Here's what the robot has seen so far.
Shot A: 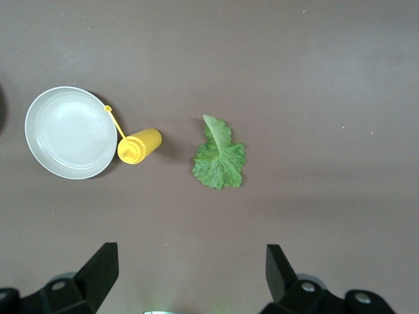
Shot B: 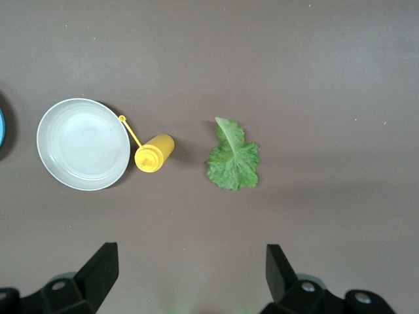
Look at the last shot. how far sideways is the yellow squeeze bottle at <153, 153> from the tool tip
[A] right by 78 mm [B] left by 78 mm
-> B
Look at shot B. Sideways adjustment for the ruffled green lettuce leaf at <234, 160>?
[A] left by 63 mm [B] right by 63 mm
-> B
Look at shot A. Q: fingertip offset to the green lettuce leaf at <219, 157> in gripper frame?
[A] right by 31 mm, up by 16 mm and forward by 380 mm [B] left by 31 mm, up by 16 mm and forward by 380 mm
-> A
